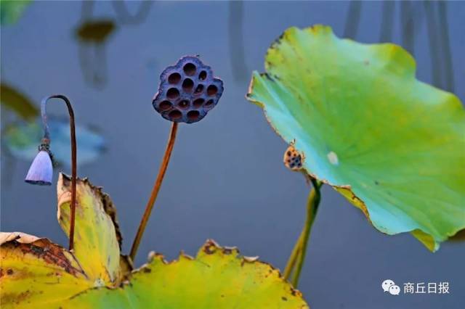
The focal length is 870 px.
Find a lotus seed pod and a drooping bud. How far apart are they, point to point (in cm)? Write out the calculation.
Lotus seed pod: at (187, 91), depth ≈ 127.7 cm
Drooping bud: at (41, 168), depth ≈ 120.6 cm
Offset across the image ≈ 22.9 cm
Depth offset = 127.7 - 120.6 = 7.1 cm
Distance = sqrt(offset across the image^2 + depth offset^2) = sqrt(22.9^2 + 7.1^2) = 24.0 cm
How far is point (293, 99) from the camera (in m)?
1.724
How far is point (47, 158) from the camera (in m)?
1.215
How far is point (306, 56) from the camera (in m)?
1.814
